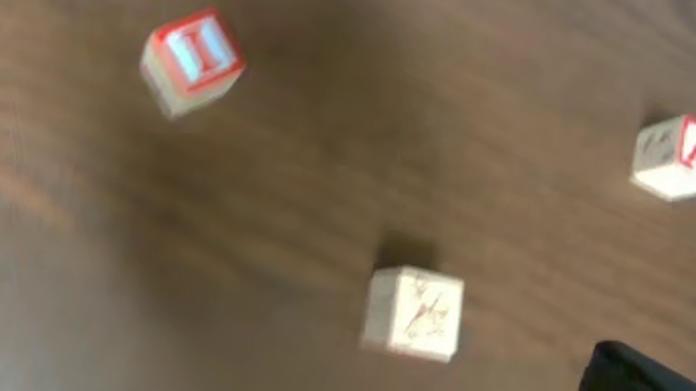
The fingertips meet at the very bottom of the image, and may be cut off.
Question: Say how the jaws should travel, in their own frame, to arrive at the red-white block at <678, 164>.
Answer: right: 0.207 m; down: 0.085 m; forward: 0.223 m

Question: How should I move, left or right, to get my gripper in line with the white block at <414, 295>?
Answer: right

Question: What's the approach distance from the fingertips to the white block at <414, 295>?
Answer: 0.143 m

